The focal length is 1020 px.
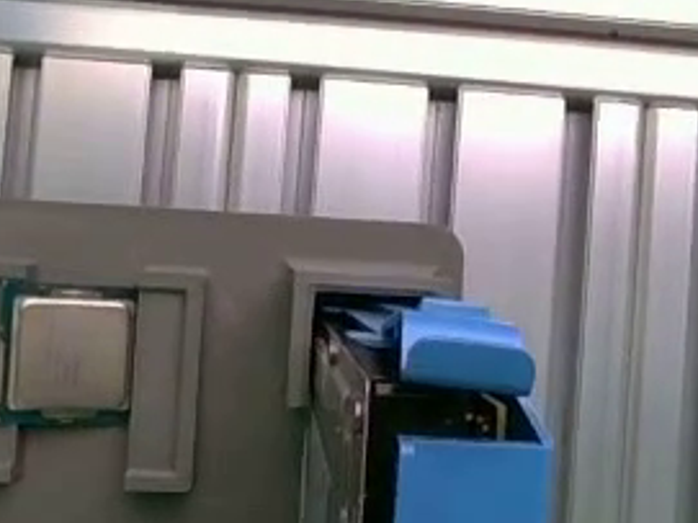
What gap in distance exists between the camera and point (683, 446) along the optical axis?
29.7 cm

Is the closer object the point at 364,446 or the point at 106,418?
the point at 364,446

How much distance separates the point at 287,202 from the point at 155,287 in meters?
0.04

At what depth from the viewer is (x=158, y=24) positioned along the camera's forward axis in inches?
11.29

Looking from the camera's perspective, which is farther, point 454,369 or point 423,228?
point 423,228

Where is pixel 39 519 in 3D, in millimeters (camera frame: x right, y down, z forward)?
(-84, 70, 277)

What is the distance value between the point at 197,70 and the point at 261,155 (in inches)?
1.20

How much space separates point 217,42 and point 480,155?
8.2 cm

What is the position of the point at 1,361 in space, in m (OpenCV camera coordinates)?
(-0.091, 0.026, 0.266)

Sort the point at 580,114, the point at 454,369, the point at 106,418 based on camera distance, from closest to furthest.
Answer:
the point at 454,369 → the point at 106,418 → the point at 580,114

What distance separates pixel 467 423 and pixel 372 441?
0.01 metres

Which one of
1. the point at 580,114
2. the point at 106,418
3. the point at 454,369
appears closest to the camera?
the point at 454,369

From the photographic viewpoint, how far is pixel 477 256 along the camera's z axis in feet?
0.96

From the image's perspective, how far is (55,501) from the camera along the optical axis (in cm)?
27.8

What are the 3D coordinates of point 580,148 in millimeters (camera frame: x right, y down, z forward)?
(67, -33, 297)

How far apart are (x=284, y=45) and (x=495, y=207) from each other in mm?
76

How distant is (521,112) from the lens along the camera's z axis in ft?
0.96

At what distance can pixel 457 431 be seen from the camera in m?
0.14

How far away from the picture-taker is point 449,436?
0.13 m

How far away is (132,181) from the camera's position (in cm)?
28.5

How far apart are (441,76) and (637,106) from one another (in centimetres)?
5.8

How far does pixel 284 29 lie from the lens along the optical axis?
28.9cm

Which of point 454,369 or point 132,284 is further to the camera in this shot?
point 132,284
